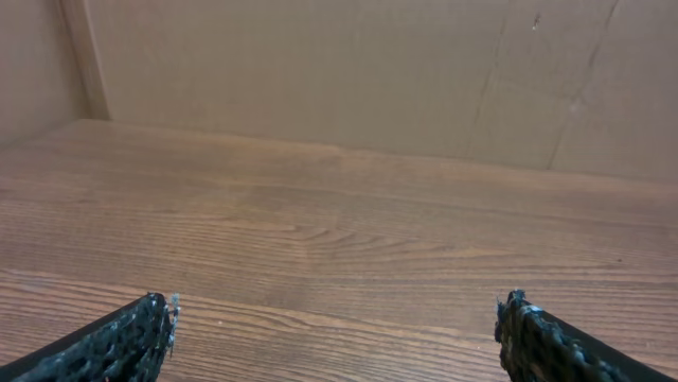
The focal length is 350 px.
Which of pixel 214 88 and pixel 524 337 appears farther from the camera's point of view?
pixel 214 88

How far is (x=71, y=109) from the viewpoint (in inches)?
25.33

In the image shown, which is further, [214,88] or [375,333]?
[214,88]

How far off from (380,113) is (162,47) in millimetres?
389

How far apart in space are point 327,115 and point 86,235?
0.390m

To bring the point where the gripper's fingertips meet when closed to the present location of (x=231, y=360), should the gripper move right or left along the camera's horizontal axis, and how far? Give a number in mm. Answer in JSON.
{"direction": "left", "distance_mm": 81}

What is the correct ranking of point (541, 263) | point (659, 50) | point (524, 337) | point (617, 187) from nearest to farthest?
point (524, 337)
point (541, 263)
point (659, 50)
point (617, 187)

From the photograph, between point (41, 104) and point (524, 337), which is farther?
point (41, 104)

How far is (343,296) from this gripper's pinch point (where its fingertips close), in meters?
0.233

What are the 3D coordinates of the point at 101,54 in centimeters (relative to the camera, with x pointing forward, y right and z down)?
(60.2, -42.3, -24.2)

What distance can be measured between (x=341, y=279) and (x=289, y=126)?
36.2 cm

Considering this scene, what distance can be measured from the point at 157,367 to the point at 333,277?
0.255m

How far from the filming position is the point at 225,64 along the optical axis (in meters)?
0.583

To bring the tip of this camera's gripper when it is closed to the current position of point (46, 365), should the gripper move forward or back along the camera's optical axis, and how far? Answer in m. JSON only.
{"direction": "back", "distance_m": 0.037}

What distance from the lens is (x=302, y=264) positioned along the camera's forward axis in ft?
1.154

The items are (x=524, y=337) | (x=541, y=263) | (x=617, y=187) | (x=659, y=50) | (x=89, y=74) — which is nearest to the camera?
(x=524, y=337)

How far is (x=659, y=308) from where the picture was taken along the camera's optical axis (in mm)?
334

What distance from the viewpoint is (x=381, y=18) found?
52.4 centimetres

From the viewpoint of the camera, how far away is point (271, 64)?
1.887ft

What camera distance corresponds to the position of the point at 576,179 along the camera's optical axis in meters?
0.573

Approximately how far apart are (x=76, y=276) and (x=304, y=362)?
9.08 inches

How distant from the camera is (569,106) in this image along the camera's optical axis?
553mm

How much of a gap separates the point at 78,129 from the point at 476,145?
2.312 ft

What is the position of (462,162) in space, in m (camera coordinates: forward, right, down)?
(0.600, 0.213, -0.051)

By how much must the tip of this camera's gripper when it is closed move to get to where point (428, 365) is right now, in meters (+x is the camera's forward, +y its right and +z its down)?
(0.171, 0.069, 0.101)

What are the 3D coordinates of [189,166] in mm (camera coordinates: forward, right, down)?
(521, -230, -39)

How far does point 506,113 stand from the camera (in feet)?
1.864
